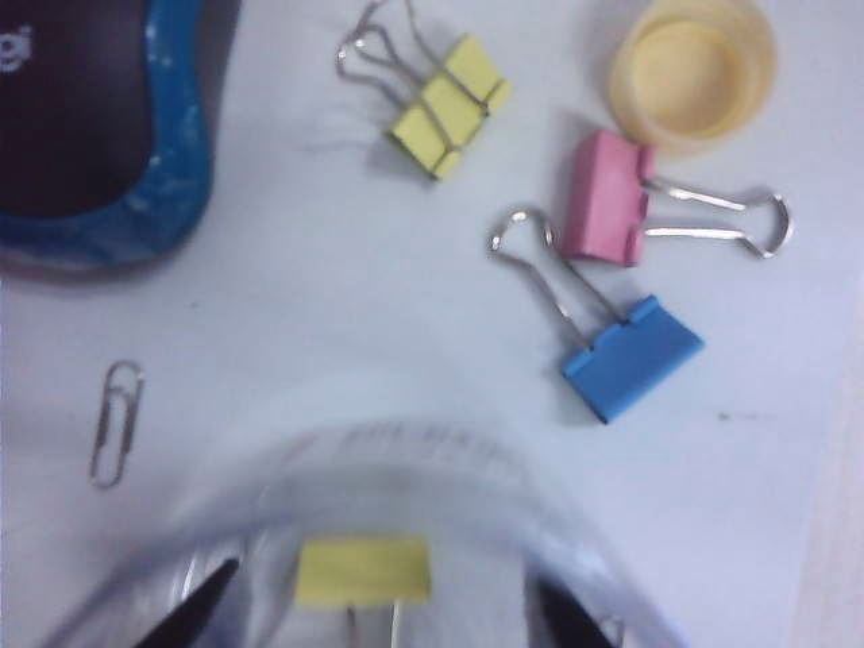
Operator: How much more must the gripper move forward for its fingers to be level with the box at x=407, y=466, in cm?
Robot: The box at x=407, y=466: 3.8 cm.
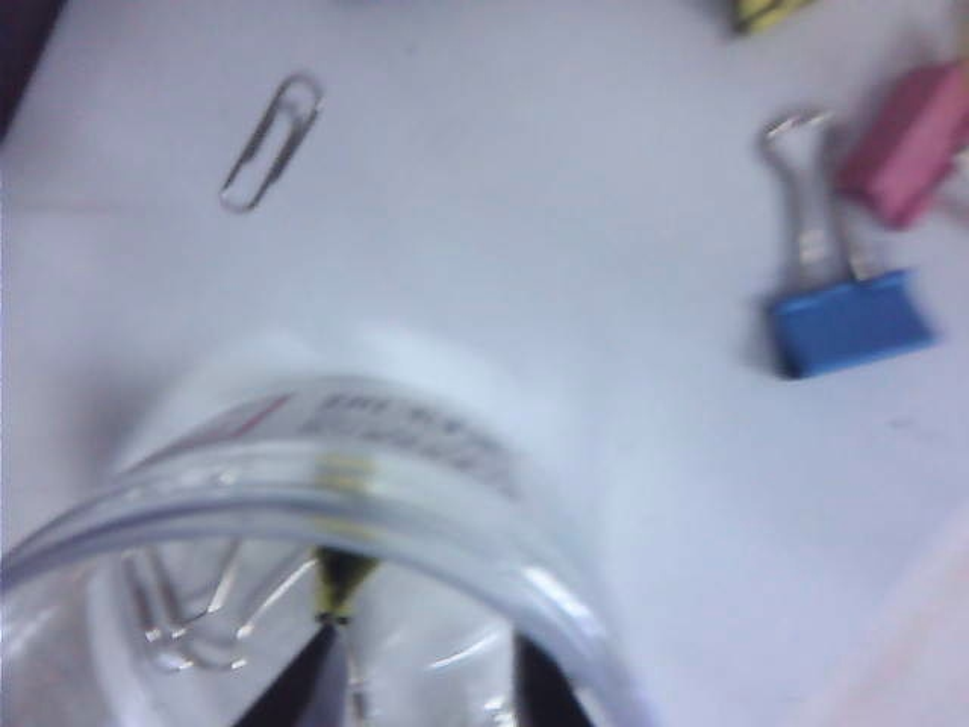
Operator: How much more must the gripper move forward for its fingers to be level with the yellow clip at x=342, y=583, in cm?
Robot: The yellow clip at x=342, y=583: 3.4 cm.
